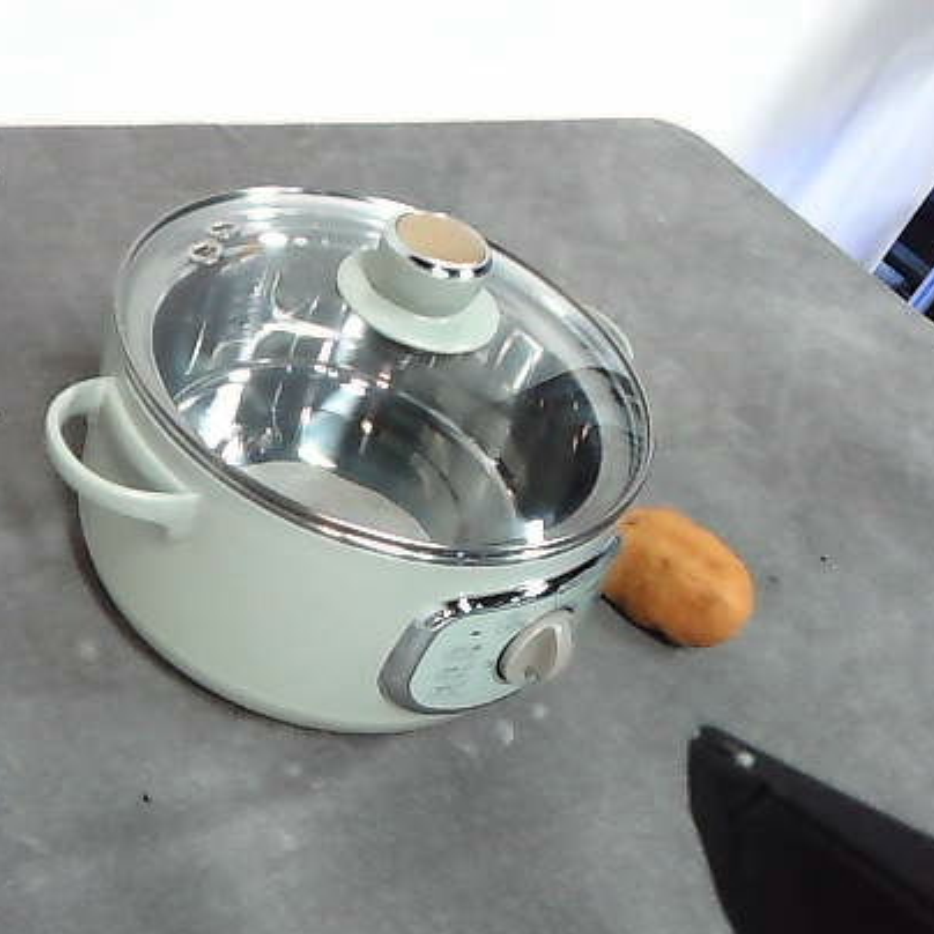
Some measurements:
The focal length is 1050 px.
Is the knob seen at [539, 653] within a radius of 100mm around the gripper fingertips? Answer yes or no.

no

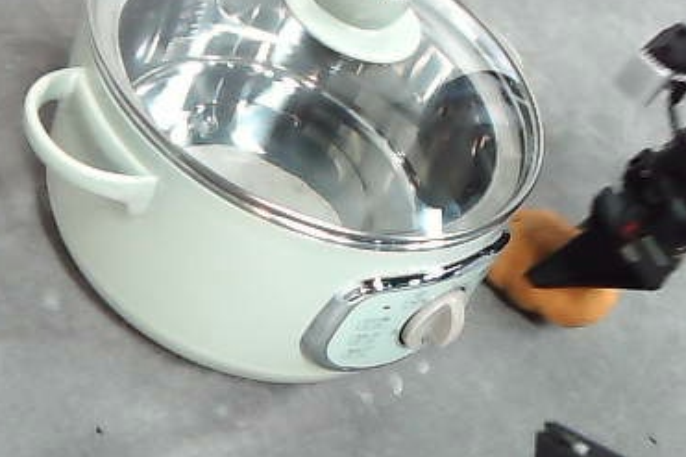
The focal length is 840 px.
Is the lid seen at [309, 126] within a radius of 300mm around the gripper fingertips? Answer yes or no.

no

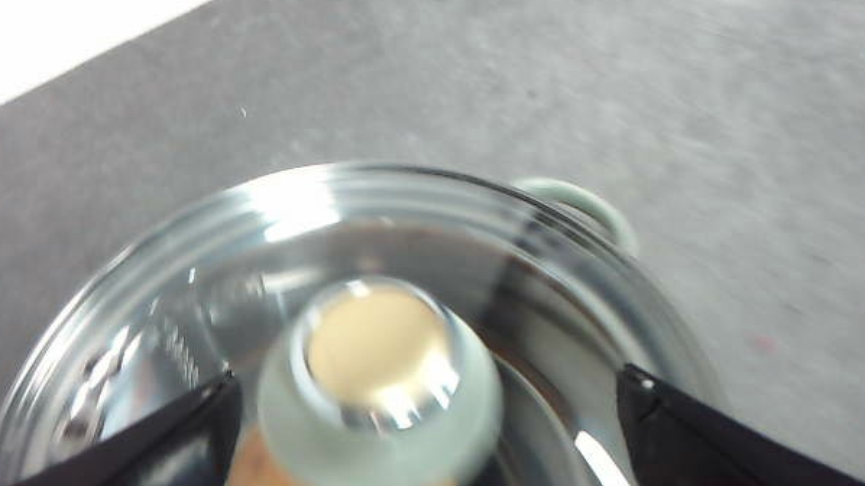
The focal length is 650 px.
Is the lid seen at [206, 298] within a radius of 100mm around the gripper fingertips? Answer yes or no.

no

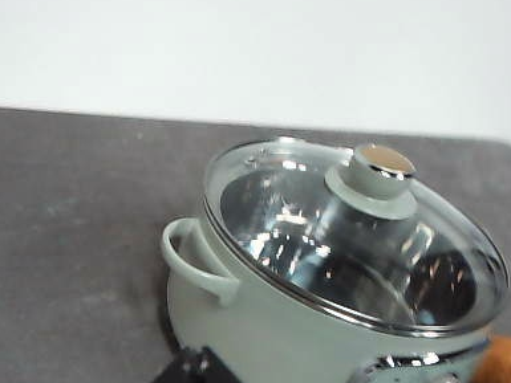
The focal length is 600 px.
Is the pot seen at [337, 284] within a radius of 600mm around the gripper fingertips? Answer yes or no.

yes

